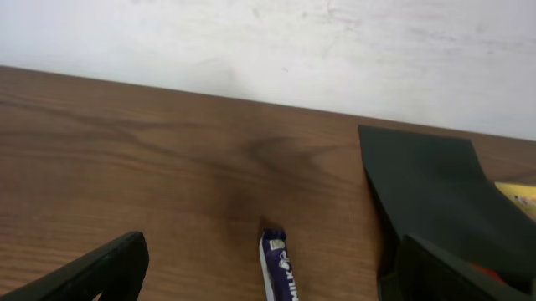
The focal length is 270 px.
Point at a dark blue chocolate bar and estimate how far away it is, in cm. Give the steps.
Pixel: (280, 283)
Opposite edges: (262, 268), (290, 264)
Size in the image = sqrt((290 - 262)**2 + (268 - 264)**2) = 28 px
Physical size ~ 3.3 cm
Depth = focal length * physical size / size in the image = 270 * 3.3 / 28 = 31.8 cm
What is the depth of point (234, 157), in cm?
40.2
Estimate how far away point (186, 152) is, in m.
0.398
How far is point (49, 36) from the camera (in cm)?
43.4
